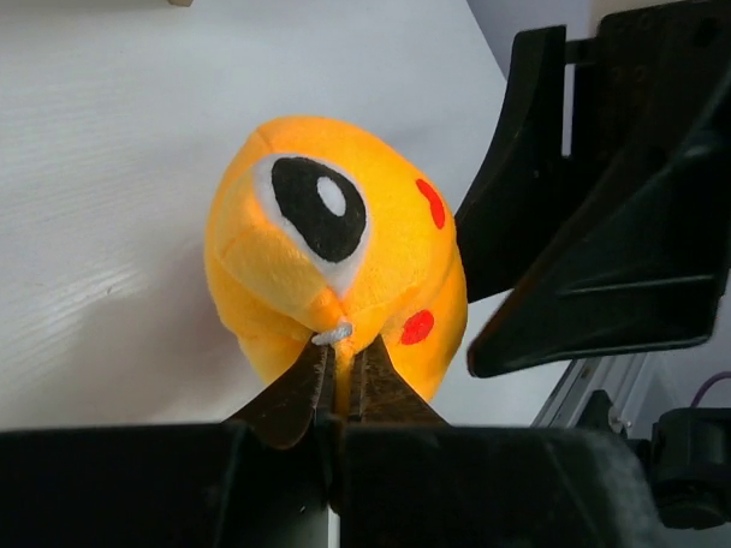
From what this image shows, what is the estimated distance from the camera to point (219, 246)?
10.7 cm

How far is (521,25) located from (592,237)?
565 millimetres

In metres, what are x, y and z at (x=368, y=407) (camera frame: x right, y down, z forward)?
(0.001, 0.024, 0.083)

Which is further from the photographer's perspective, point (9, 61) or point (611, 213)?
point (9, 61)

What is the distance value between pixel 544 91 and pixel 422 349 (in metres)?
0.105

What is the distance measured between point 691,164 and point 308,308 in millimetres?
116

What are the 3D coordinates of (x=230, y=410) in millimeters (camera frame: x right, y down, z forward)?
(-76, 77, 262)

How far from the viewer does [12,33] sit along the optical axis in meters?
0.245

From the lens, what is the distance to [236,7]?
0.345 metres

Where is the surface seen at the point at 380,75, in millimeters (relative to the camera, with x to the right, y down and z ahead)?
(14, -181, 432)

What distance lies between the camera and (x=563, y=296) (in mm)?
146

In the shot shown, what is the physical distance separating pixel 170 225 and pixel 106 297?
0.178 ft

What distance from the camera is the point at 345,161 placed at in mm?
123

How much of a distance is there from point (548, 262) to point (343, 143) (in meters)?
0.071

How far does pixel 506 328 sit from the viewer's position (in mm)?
144

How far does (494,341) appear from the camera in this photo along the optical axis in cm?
14.5

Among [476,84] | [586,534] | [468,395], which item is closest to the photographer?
[586,534]

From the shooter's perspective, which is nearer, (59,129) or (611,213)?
(611,213)

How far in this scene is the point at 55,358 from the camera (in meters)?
0.217

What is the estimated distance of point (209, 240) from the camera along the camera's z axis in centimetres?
11.5

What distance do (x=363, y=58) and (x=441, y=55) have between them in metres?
0.129

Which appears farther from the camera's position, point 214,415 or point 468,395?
point 468,395

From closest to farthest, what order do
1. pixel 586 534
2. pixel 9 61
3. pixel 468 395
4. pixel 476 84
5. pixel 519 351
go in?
1. pixel 586 534
2. pixel 519 351
3. pixel 9 61
4. pixel 468 395
5. pixel 476 84
